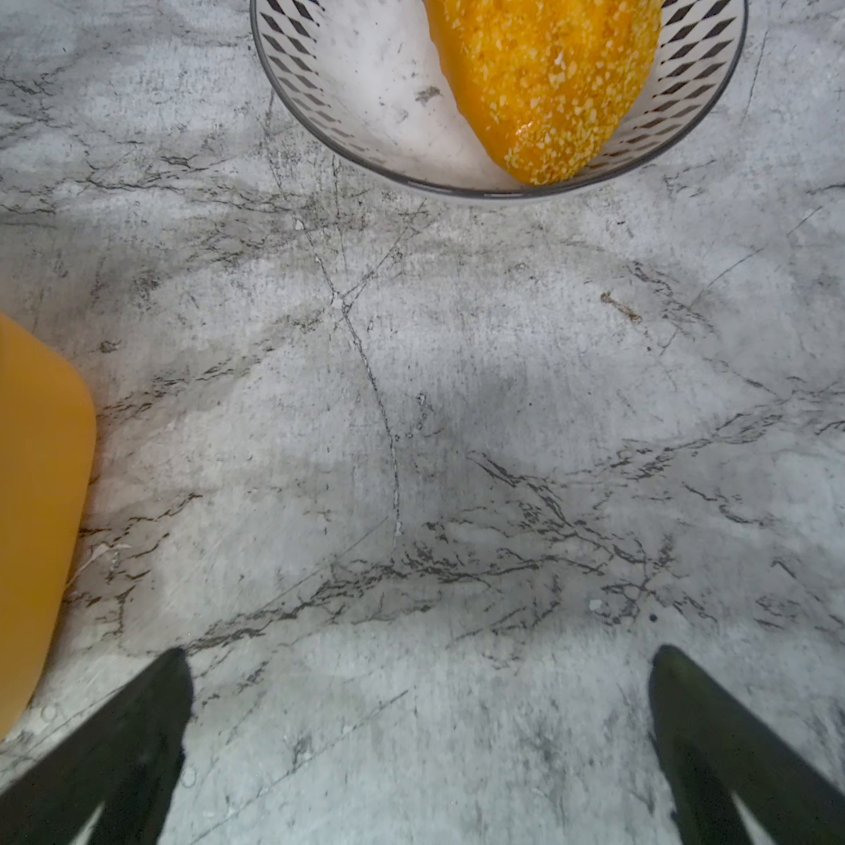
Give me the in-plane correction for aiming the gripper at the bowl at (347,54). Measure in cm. left: 3.9 centimetres, then up: 13.0 centimetres
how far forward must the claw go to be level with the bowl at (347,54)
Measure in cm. roughly 21.9 centimetres
